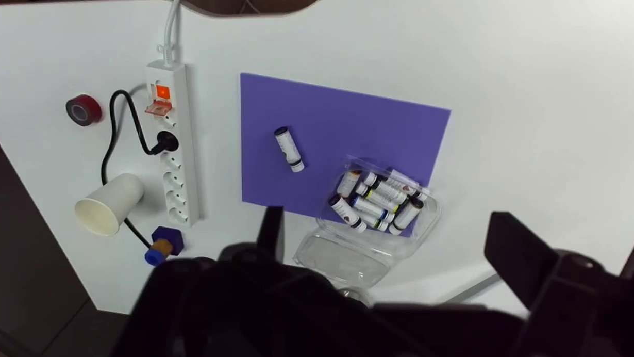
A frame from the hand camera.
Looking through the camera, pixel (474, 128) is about 57.5 cm away.
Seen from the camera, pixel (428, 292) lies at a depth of 79.3 cm.
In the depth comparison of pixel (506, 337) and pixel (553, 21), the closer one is pixel (506, 337).
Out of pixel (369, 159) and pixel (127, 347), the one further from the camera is pixel (369, 159).
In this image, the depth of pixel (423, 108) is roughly 57.1 cm.
